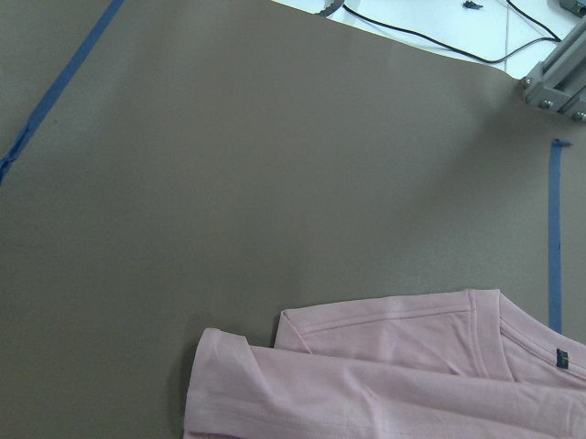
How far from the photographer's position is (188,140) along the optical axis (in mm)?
317

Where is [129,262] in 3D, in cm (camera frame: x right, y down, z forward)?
(-10.5, 2.6, 27.3)

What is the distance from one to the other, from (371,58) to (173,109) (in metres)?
0.182

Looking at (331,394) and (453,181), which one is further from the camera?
(453,181)

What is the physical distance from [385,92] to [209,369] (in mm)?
264

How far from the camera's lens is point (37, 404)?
232 millimetres

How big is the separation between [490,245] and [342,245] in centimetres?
11.4

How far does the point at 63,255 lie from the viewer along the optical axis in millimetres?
268

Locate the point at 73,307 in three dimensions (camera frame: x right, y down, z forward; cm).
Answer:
(-13.2, 5.2, 25.6)

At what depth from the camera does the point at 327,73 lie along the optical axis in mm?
366

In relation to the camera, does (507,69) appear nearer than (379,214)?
No

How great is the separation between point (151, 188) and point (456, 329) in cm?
22.9

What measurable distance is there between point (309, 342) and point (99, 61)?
26.9 cm

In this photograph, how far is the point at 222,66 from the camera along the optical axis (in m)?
0.352

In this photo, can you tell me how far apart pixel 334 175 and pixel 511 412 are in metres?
0.197

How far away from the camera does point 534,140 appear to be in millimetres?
370

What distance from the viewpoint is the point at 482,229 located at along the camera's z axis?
32.4 centimetres

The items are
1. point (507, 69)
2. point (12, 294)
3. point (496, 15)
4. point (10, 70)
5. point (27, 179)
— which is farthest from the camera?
point (496, 15)

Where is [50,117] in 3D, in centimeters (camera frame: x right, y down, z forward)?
(-17.6, -7.6, 30.8)

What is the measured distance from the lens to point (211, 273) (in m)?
0.278

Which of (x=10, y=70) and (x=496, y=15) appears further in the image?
(x=496, y=15)

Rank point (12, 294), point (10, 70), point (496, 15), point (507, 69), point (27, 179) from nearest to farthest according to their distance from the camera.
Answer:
point (12, 294) < point (27, 179) < point (10, 70) < point (507, 69) < point (496, 15)

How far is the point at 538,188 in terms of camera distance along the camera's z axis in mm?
348
